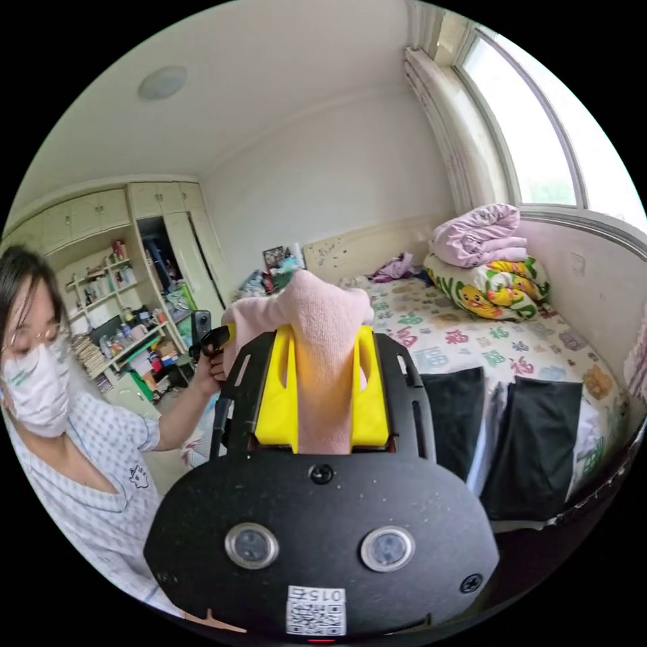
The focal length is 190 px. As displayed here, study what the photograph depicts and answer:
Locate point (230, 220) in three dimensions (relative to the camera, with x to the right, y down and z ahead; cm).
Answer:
(-139.8, -159.2, 237.2)

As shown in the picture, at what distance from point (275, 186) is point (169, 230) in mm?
1516

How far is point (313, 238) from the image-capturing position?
2.251 m

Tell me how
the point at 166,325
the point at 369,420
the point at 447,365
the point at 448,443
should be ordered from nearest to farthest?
the point at 369,420
the point at 448,443
the point at 447,365
the point at 166,325

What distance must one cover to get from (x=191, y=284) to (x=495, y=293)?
3.037 m

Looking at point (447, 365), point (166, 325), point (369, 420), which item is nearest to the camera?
point (369, 420)

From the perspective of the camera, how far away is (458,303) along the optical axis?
0.981 meters

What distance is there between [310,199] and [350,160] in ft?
2.244

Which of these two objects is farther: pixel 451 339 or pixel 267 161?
pixel 267 161

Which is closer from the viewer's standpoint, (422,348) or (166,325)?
(422,348)

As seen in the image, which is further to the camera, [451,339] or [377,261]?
[377,261]

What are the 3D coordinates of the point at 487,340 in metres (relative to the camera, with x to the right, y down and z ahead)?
(0.787, 0.056, 0.720)

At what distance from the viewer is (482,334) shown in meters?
0.763

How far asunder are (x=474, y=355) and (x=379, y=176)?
214.6 centimetres

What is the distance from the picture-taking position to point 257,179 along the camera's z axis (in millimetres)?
2021

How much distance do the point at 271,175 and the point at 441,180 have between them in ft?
6.883

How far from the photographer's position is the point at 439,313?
1072mm

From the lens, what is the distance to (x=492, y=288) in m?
0.732

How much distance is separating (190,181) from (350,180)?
2.397 meters

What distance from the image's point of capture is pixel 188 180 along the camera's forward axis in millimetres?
1892

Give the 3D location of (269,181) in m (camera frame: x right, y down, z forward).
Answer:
(-0.724, -1.920, 2.013)

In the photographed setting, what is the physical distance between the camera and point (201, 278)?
229.6 centimetres

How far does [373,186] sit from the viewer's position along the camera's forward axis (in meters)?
1.811
